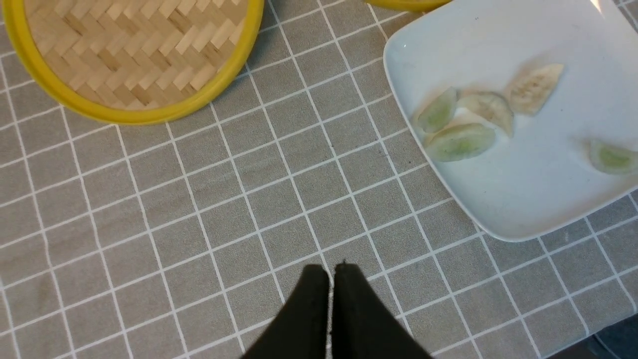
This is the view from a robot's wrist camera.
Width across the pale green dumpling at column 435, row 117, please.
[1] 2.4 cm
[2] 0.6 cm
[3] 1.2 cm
[1]
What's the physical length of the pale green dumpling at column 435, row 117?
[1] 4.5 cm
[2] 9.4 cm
[1]
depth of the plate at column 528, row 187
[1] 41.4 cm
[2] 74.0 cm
[1]
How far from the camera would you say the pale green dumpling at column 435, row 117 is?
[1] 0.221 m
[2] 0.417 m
[2]
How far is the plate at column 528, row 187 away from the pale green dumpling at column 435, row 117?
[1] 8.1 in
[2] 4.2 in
[2]
